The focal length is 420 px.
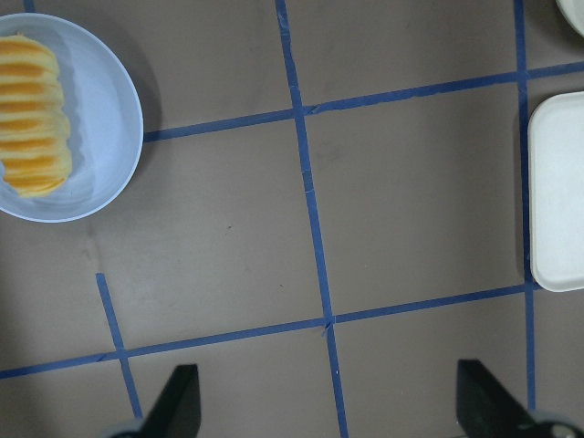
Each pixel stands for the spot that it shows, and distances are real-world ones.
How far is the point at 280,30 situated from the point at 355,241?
23.6cm

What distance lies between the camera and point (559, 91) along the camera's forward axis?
449 mm

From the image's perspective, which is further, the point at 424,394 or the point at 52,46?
the point at 424,394

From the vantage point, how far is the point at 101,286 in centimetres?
47.6

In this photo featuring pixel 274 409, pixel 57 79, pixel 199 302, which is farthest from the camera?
pixel 274 409

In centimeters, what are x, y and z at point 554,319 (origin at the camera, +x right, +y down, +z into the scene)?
(31.1, 12.6, 50.9)

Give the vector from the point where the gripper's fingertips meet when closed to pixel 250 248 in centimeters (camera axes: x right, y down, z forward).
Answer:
(-6.4, -2.3, 31.4)

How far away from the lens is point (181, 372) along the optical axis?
0.138 m

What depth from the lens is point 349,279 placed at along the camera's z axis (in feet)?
1.596

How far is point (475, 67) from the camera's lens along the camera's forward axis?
17.32 inches

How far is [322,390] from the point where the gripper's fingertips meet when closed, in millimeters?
390

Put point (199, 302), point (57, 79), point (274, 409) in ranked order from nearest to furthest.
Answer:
point (57, 79), point (199, 302), point (274, 409)

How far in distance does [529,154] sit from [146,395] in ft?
1.711

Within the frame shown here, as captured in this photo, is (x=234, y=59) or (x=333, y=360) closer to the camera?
(x=234, y=59)

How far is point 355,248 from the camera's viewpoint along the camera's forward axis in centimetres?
47.9

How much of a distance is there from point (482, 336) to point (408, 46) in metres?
0.347

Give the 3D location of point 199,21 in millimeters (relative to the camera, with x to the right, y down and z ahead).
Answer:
(-98, -194, 419)

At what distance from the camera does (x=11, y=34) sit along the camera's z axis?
400mm

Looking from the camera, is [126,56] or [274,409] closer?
[126,56]

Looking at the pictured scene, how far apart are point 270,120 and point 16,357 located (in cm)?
40.4

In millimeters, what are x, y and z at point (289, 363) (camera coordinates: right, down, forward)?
(-9, 178, 507)

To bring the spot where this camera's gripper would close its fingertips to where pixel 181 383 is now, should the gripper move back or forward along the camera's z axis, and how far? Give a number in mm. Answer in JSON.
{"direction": "back", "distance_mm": 30}

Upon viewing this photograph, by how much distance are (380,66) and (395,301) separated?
0.264 meters

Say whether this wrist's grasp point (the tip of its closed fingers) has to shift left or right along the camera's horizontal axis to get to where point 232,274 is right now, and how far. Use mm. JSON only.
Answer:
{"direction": "left", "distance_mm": 85}

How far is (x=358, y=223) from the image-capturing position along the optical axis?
1.548ft

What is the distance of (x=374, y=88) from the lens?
17.32 inches

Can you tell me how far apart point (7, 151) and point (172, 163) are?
0.491 ft
